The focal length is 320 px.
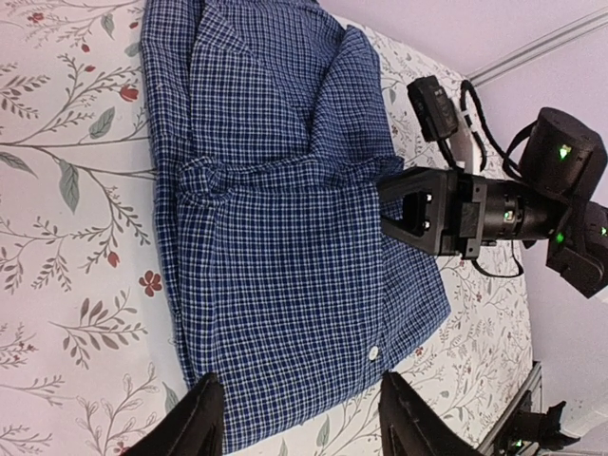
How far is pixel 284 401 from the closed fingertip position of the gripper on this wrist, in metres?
0.139

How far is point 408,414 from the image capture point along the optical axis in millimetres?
67

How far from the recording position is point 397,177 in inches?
10.09

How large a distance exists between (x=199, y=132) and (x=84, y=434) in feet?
0.782

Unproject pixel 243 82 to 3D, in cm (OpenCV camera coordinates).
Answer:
(-4.8, -11.9, 25.2)

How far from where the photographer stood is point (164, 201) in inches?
8.11

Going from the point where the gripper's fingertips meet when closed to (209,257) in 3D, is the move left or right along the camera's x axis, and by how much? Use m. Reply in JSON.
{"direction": "left", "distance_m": 0.056}

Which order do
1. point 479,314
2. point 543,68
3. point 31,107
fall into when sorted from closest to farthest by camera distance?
1. point 31,107
2. point 479,314
3. point 543,68

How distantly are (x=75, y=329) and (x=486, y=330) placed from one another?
0.546 metres

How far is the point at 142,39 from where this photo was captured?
22.3 cm

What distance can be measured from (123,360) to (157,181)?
12.5 cm

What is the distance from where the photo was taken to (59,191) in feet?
0.590

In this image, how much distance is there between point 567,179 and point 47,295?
0.386 meters

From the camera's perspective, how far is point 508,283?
0.536 metres

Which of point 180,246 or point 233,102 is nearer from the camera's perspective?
point 180,246

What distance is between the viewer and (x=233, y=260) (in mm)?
222

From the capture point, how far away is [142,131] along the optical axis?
222 mm

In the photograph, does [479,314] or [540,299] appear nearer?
[479,314]

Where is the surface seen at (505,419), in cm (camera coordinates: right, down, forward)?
(39.1, 37.4, 45.5)

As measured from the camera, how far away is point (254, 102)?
0.257 meters

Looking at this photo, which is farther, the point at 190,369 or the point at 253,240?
the point at 253,240

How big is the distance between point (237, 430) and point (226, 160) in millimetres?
201

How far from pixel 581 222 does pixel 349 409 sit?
0.270 m

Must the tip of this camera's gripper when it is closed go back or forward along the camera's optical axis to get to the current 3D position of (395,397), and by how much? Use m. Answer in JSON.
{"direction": "back", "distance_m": 0.017}

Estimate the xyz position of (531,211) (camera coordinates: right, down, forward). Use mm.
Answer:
(198, -11, 230)

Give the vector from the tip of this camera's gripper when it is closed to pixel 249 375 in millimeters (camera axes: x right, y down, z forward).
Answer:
(-36, 52, 109)

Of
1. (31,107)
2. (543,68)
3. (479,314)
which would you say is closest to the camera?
(31,107)
